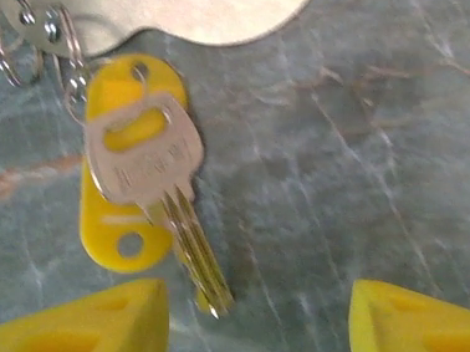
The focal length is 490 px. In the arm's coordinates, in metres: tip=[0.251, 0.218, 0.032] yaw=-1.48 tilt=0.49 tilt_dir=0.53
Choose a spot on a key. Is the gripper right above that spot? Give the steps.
Key: pixel (157, 179)
Spot straight below the gripper: (277, 272)
Error right in the picture ~ -0.025 m
Error up in the picture ~ 0.022 m
Picture right, in the arm's axes = (cos(yaw), sin(yaw)) = (cos(-1.48), sin(-1.48)) = (0.091, -0.996)
Picture up, in the arm's axes = (-sin(yaw), cos(yaw)) = (0.996, 0.091)
Move = error right * picture right + error up * picture up = -0.025 * (0.091, -0.996) + 0.022 * (0.996, 0.091) = (0.020, 0.027) m
New position = tip + move = (0.251, 0.218) + (0.020, 0.027) = (0.271, 0.245) m
Length of the move = sqrt(0.020**2 + 0.027**2) = 0.034 m
Lined up (within 0.02 m)? 0.034 >= 0.02, so no
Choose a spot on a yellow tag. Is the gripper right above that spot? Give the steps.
Yellow tag: pixel (119, 241)
Spot straight below the gripper: (277, 272)
Error right in the picture ~ -0.035 m
Error up in the picture ~ 0.007 m
Picture right, in the arm's axes = (cos(yaw), sin(yaw)) = (cos(-1.48), sin(-1.48)) = (0.091, -0.996)
Picture up, in the arm's axes = (-sin(yaw), cos(yaw)) = (0.996, 0.091)
Move = error right * picture right + error up * picture up = -0.035 * (0.091, -0.996) + 0.007 * (0.996, 0.091) = (0.004, 0.035) m
New position = tip + move = (0.251, 0.218) + (0.004, 0.035) = (0.255, 0.253) m
Length of the move = sqrt(0.004**2 + 0.035**2) = 0.035 m
Lined up (within 0.02 m)? 0.035 >= 0.02, so no
